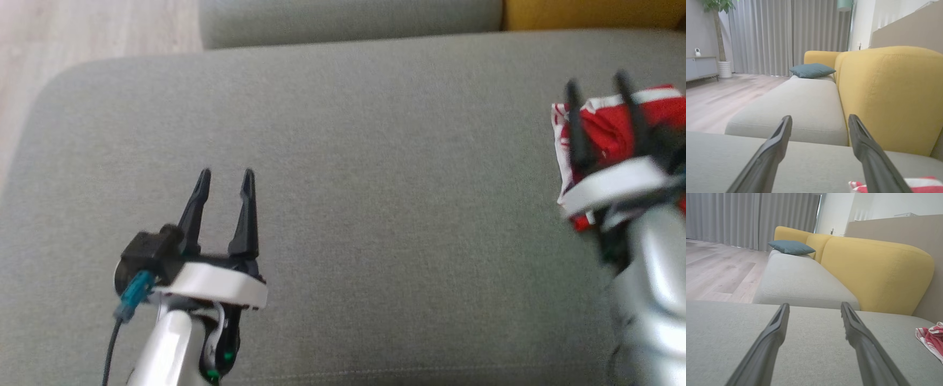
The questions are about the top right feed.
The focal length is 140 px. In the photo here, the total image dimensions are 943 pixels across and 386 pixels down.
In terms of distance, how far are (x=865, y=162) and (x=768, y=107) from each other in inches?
27.44

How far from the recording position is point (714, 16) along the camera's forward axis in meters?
2.989

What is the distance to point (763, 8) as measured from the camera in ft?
11.459

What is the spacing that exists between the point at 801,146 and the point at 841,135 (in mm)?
242

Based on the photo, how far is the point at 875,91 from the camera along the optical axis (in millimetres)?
461

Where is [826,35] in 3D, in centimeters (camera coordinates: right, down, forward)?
(28.9, -147.7, 352.3)

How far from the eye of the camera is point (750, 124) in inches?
23.88

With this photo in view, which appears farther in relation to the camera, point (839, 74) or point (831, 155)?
point (839, 74)

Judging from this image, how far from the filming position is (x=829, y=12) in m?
3.388

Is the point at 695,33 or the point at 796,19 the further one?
the point at 796,19

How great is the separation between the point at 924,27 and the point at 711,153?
38.96 inches

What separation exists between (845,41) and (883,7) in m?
2.019

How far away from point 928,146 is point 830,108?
0.464 meters

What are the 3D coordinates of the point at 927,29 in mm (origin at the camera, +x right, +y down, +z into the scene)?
(532, -320, 657)

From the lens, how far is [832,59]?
272.5 centimetres

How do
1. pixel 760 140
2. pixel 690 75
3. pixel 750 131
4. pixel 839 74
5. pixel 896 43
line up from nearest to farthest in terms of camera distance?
1. pixel 760 140
2. pixel 750 131
3. pixel 896 43
4. pixel 839 74
5. pixel 690 75

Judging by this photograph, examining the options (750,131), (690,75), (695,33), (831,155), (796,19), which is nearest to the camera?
(831,155)

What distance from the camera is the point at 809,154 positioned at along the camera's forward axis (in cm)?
36.7

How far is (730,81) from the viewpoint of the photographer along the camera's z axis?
2902 mm

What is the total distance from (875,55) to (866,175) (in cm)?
51.8

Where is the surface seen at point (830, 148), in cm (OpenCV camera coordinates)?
(4.7, 15.9, 41.4)

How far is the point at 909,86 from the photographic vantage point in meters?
0.432

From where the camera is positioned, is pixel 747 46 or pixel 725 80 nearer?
pixel 725 80
